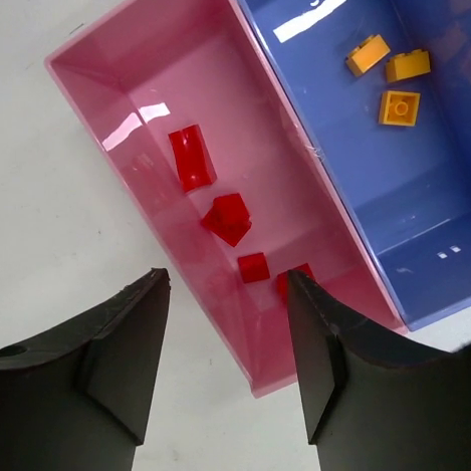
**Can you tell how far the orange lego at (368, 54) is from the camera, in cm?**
Approximately 18.9 centimetres.

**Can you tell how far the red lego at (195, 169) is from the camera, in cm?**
Approximately 21.0 centimetres.

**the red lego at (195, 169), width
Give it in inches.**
Approximately 0.7 inches.

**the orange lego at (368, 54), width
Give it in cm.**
Approximately 1.2 centimetres.

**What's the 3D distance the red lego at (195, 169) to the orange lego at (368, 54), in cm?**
Approximately 10.3 centimetres.

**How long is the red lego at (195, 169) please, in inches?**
Approximately 1.3 inches.

